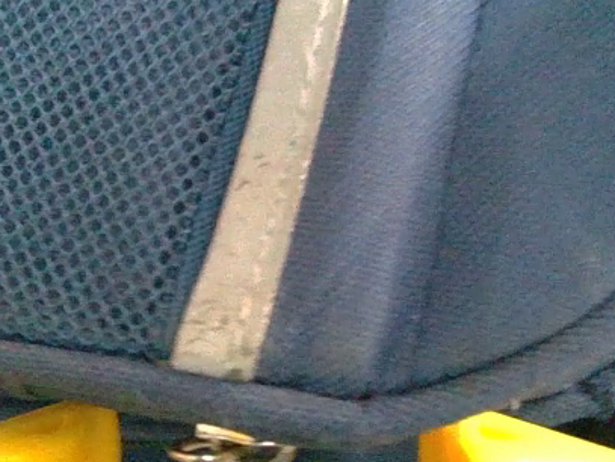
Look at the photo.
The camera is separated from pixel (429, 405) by 7.5 cm.
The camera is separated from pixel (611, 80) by 9.2 cm.
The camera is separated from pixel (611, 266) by 8.0 cm.
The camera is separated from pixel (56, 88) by 8.2 cm.
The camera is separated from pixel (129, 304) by 7.8 cm.
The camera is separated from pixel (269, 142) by 7.7 cm.
